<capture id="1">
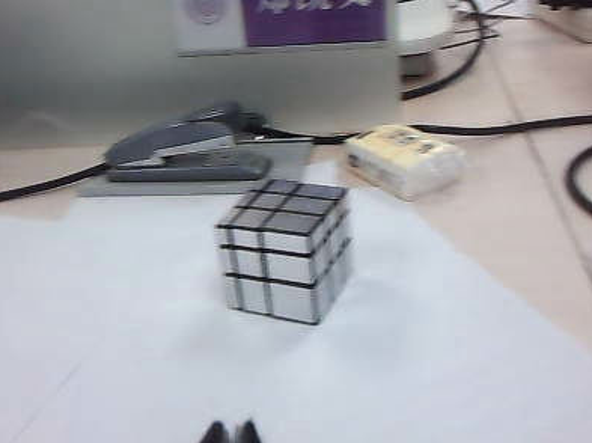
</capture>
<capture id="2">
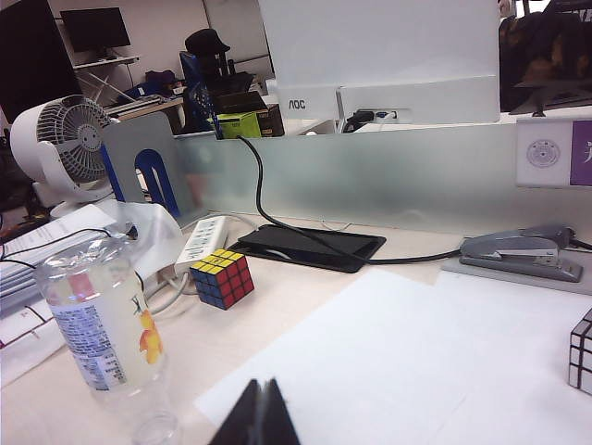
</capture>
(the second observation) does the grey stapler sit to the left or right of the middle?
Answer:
right
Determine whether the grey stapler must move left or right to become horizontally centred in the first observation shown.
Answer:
right
